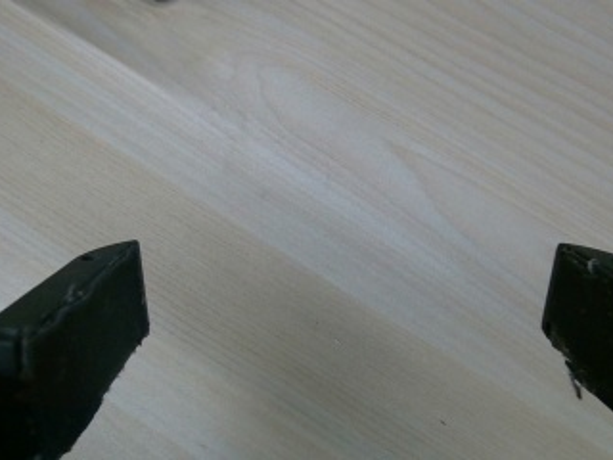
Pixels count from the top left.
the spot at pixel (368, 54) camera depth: 20.2 cm.
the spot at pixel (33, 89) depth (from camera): 17.9 cm.
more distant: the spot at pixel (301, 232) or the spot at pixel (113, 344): The spot at pixel (301, 232).
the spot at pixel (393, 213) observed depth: 18.1 cm.
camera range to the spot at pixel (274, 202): 17.7 cm.
